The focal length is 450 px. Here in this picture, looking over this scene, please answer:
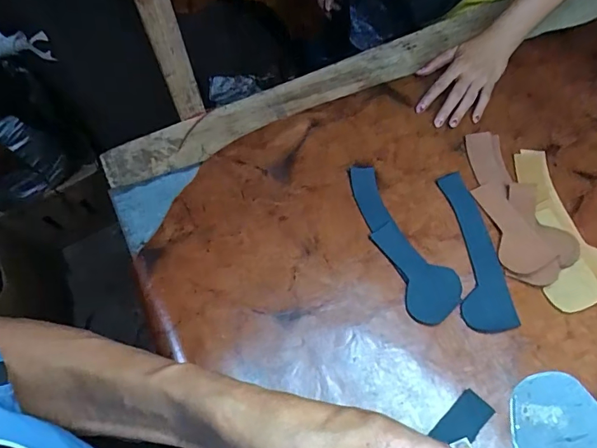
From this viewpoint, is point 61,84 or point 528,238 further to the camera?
point 61,84

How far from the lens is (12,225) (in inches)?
55.45

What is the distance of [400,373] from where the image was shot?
0.477m

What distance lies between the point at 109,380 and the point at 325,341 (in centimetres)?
26.2

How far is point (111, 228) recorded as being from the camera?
1586 mm

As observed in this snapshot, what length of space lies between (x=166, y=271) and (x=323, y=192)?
0.218 meters

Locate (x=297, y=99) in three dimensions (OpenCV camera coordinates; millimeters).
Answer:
(-1, -186, 671)

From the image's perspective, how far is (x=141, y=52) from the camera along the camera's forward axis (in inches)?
55.58

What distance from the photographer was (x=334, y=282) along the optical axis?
529 millimetres

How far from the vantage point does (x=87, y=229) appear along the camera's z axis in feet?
5.135

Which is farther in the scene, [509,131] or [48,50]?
[48,50]

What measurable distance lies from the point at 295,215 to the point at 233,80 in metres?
1.058

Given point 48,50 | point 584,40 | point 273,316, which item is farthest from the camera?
point 48,50

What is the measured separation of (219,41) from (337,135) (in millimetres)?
907

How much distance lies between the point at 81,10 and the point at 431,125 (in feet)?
3.413

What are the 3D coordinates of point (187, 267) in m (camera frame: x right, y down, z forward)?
(-0.128, 0.051, 0.521)

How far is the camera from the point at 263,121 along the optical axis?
0.646 metres

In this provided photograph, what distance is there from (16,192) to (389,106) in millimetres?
1121

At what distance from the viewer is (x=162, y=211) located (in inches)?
22.37

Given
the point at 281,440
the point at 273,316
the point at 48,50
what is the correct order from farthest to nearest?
1. the point at 48,50
2. the point at 273,316
3. the point at 281,440

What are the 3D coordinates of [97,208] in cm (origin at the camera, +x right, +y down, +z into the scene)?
(-66.5, -5.3, 148.9)

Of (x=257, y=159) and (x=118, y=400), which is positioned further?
(x=257, y=159)

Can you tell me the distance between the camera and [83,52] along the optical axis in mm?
1320
